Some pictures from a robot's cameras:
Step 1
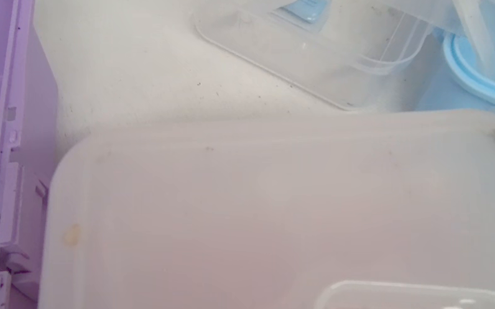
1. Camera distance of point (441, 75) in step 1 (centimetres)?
23.5cm
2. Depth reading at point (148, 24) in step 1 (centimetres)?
31.5cm
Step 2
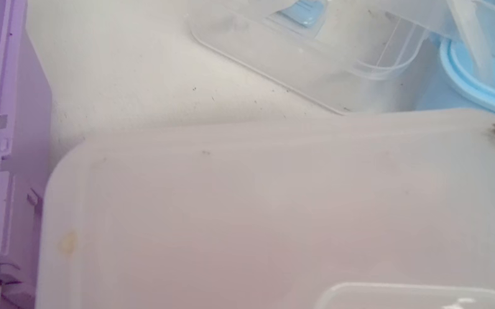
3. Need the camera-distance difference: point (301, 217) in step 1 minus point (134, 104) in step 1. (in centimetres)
-15.7cm
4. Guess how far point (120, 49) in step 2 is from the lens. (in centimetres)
29.8cm
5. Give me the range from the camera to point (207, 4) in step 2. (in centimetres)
31.9cm
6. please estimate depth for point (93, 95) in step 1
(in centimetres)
27.5cm
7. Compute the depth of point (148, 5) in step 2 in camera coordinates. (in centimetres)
32.3cm
